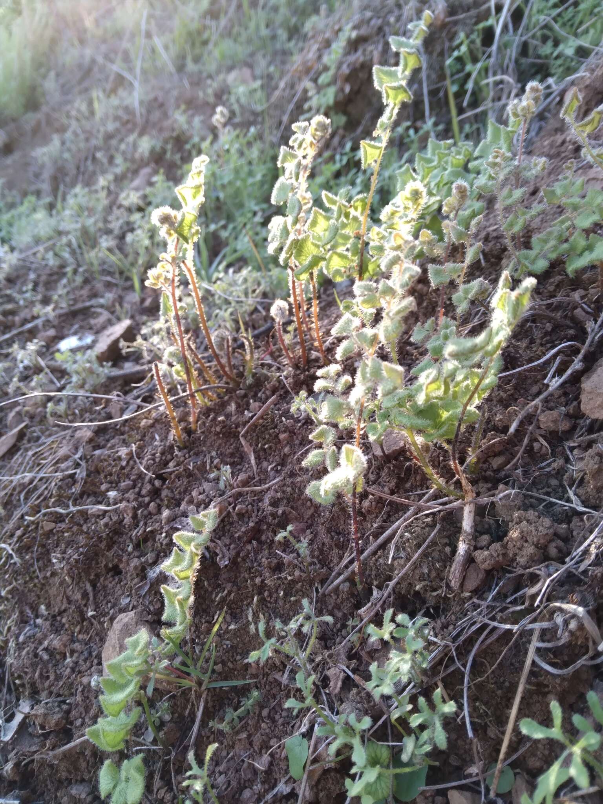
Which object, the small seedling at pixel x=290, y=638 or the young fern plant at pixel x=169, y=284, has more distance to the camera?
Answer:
The young fern plant.
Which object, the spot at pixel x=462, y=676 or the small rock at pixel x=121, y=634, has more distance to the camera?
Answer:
The small rock at pixel x=121, y=634.
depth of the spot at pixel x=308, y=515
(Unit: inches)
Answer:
16.4 in.
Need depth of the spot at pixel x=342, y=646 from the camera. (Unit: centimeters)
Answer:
37.1 cm.
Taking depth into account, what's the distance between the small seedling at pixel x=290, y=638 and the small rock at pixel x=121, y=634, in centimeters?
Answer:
9.1 cm.
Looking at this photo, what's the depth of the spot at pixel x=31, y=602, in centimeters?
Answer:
45.4 cm.
